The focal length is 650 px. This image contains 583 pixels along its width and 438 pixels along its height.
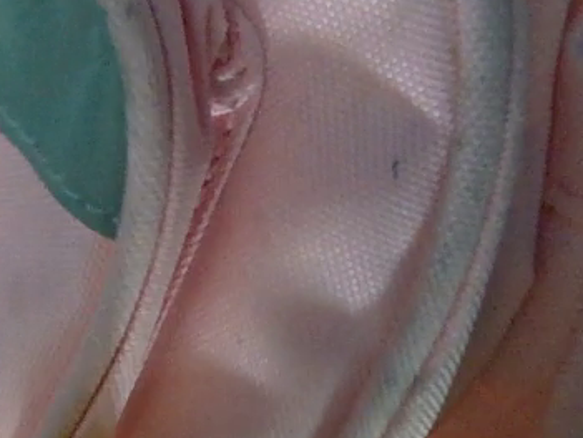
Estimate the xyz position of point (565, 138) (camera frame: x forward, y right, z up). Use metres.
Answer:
(0.081, 0.033, 0.010)

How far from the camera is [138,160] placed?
8.0 cm

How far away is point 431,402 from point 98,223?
1.93 inches

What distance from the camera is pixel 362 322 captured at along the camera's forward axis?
80 mm

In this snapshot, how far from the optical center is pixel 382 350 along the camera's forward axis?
7.9cm

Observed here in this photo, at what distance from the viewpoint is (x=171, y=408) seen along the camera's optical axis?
9.0 centimetres

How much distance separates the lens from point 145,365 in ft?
0.298

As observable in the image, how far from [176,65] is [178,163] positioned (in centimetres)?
1.2

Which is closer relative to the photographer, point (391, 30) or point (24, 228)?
point (391, 30)

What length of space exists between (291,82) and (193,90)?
0.012m

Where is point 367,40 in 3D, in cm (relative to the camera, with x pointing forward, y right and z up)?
(7.6, 0.9, 2.0)

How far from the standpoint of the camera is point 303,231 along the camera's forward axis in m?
0.083

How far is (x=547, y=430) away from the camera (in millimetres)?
84

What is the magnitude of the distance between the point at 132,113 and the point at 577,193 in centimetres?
5.5

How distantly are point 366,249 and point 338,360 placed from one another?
0.014 metres

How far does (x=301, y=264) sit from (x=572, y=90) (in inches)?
1.50

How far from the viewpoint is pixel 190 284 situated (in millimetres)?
90

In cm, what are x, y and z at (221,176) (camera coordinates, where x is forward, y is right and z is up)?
(8.7, -0.9, 0.6)

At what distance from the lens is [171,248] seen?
84 millimetres
